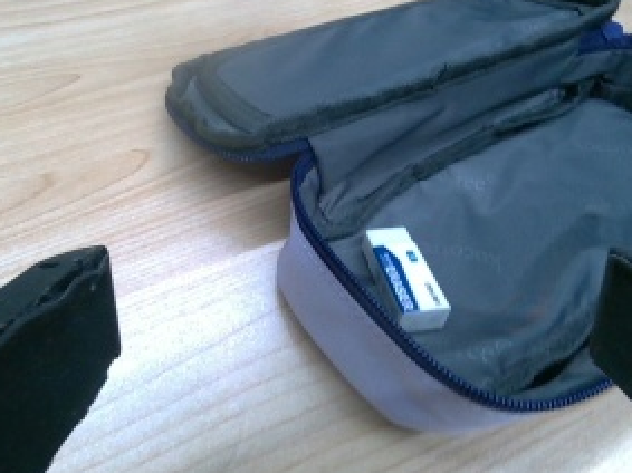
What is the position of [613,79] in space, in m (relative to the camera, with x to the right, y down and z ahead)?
(0.155, -0.082, 0.256)

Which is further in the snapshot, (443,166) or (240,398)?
(443,166)

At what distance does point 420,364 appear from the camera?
0.436 feet

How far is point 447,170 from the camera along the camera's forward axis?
0.732 ft

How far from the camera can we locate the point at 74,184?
20.7 centimetres

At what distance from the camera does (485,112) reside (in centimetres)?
23.1

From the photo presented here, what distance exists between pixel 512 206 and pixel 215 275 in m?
0.132

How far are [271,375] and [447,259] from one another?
8.3 cm

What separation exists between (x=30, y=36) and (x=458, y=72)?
0.734 ft

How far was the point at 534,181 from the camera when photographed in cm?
22.5

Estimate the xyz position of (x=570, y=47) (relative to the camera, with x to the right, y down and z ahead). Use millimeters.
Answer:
(121, -90, 232)

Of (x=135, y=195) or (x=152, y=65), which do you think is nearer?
(x=135, y=195)

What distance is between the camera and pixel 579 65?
246mm

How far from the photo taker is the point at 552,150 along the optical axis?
0.237 m

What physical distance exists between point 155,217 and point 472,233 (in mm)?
134

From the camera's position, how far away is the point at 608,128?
9.78 inches

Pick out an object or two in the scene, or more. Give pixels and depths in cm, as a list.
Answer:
- pouch (510, 221): 21.0 cm
- blue label (398, 282): 17.1 cm

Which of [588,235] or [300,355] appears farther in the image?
[588,235]
